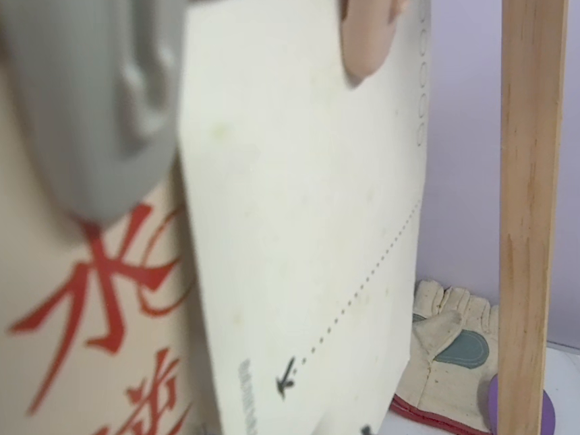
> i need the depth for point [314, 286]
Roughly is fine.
10 centimetres.
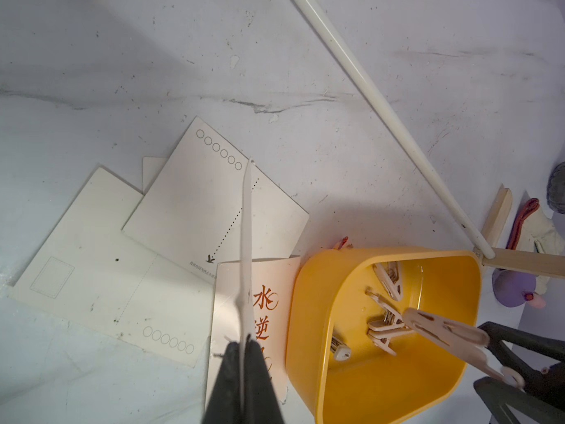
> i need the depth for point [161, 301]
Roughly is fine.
21 centimetres.
